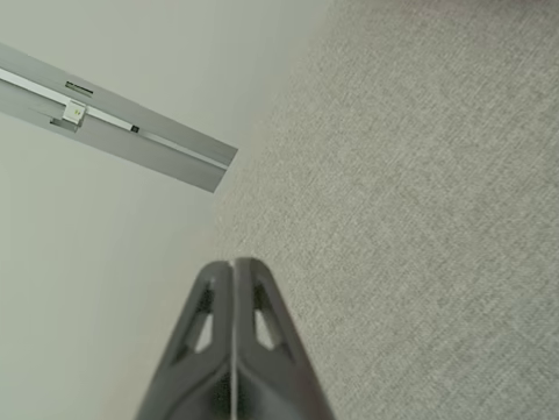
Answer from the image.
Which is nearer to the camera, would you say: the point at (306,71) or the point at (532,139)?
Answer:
the point at (532,139)
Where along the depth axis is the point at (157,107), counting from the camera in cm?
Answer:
75 cm
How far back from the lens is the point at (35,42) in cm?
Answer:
68 cm
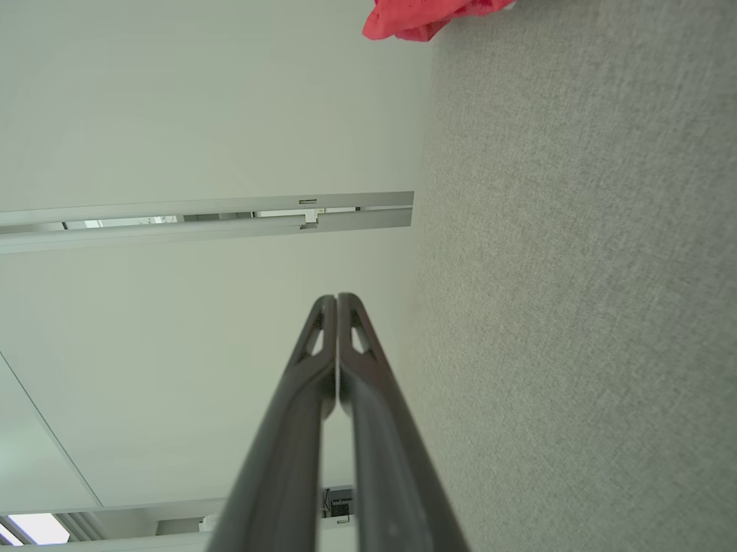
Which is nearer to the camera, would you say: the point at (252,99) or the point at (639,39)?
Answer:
the point at (639,39)
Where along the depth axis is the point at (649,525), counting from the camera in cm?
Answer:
16 cm
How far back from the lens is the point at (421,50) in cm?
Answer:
65 cm
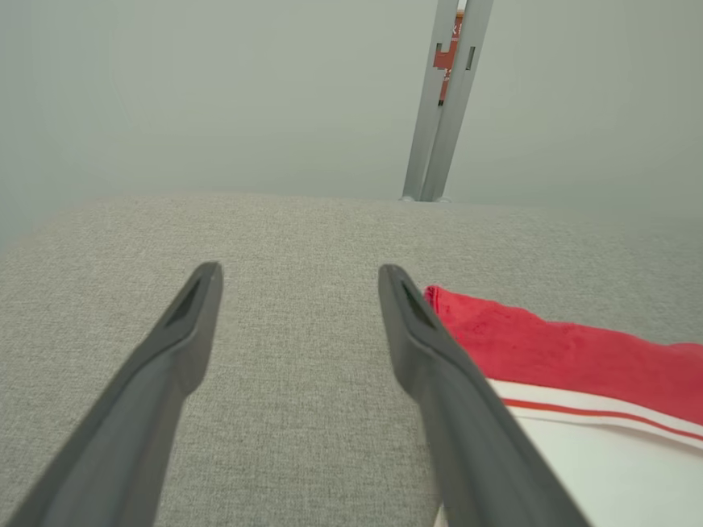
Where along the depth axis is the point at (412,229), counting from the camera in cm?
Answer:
39 cm
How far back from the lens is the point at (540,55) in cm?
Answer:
66 cm
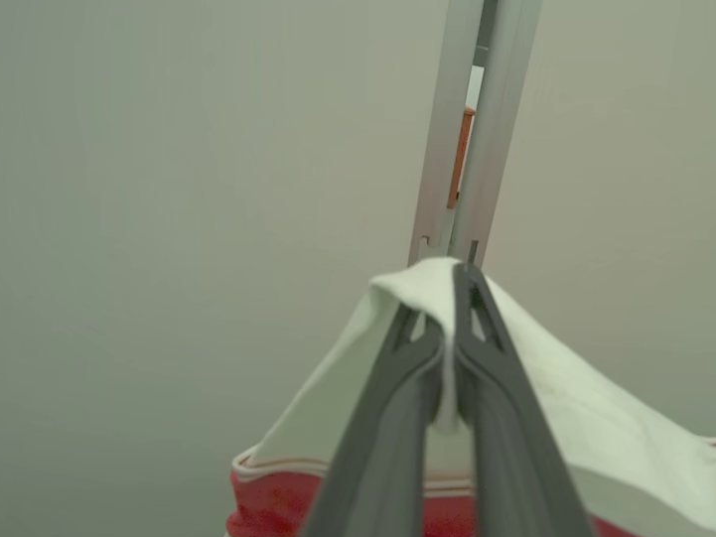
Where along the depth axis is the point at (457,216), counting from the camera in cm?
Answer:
46 cm
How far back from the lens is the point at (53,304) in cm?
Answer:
44 cm
